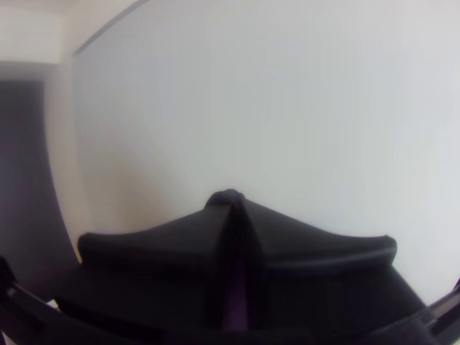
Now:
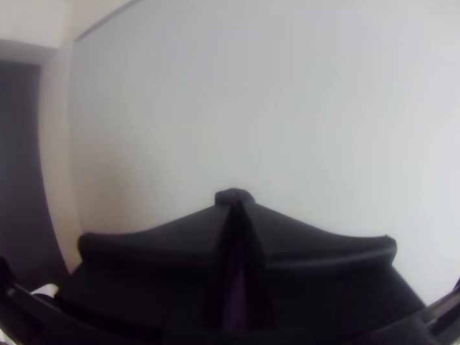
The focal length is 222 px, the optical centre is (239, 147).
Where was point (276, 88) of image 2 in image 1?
[270, 86]
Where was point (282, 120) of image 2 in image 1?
[278, 118]
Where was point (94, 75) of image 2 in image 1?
[96, 86]
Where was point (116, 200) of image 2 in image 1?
[126, 206]
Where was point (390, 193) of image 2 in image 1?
[392, 185]
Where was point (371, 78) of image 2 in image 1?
[365, 69]
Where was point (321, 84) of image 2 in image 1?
[314, 79]
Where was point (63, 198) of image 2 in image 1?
[76, 207]
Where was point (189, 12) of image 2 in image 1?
[181, 18]
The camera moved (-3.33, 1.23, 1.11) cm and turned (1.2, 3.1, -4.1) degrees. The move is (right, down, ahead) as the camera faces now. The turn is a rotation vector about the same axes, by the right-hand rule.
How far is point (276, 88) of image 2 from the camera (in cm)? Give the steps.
In image 1: (270, 86)
Lens distortion: small
Without the rotation = (270, 86) rotated by (-1.2, -3.1, 4.1) degrees = (262, 93)
Disparity in x = 262 - 276 = -14 px
Pixels from centre = 262 - 239 = 23 px
Depth = (focal length * move right - pixels from centre * move ahead) / disparity = (222 * (-3.33) - 23 * 1.11) / (-14) = (-739.26 - 25.53) / (-14) = -764.79 / (-14) = 54.6 cm
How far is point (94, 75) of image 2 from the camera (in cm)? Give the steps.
In image 1: (96, 86)
Lens distortion: too large to triangulate
Estimated depth ≈ 78.6 cm
